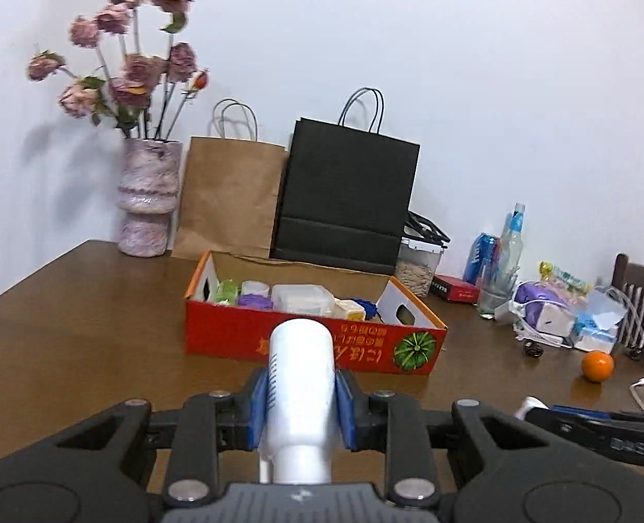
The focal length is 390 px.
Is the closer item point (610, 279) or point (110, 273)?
point (110, 273)

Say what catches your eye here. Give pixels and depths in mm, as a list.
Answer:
- brown paper bag (227, 202): 768 mm
- black paper bag (346, 202): 758 mm
- red cardboard box (361, 348): 460 mm
- brown table (46, 352): 347 mm
- white bottle (301, 377): 133 mm
- orange (597, 365): 542 mm

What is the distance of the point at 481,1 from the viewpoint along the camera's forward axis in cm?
76.4

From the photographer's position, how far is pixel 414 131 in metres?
0.843

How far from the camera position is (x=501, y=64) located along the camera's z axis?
0.817 m

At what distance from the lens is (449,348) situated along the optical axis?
595mm

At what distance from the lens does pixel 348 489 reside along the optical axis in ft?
0.192

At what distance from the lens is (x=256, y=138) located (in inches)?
31.37

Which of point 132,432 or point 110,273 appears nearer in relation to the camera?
point 132,432

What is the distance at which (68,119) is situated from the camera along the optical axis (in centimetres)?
72.3

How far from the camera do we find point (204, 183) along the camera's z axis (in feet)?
2.513

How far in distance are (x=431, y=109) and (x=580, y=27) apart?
0.632 m

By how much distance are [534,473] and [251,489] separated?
0.053m

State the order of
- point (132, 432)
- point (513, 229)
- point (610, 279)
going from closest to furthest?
point (132, 432)
point (513, 229)
point (610, 279)

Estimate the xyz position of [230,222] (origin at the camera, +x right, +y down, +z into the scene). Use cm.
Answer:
(-18.7, -8.0, 77.2)

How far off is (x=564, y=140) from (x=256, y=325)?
3.207ft

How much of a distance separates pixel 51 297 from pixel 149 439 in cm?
52.3

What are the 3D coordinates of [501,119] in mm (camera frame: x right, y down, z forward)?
(455, -363, 856)
